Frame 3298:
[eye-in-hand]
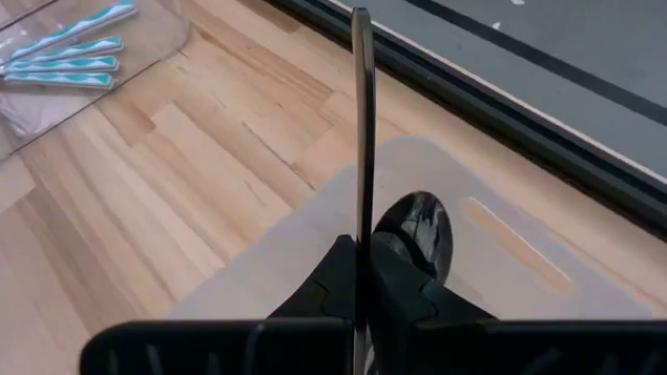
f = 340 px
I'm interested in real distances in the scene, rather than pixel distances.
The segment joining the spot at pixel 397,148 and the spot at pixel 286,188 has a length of 9cm.
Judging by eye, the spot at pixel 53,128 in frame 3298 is 29cm from the camera.
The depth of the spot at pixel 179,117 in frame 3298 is 28cm.
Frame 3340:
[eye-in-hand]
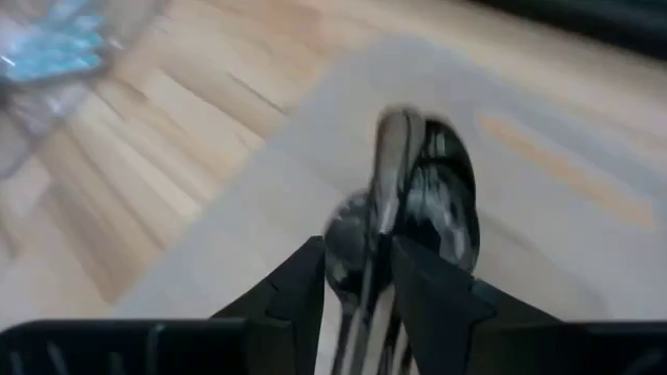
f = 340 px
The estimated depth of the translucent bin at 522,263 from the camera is 15cm.
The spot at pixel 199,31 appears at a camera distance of 26cm.
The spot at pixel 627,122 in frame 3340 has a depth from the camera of 15cm.
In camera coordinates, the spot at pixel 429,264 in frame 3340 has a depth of 8cm.
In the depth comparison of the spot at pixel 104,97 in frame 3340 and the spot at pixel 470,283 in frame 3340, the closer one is the spot at pixel 470,283 in frame 3340.
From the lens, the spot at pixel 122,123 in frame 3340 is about 26cm away.
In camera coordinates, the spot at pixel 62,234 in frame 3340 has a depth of 25cm.
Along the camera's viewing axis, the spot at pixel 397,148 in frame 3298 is 25cm out.
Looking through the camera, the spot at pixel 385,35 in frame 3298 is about 27cm away.
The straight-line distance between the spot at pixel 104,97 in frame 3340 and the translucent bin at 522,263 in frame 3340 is 32cm.
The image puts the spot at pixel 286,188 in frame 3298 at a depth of 24cm.
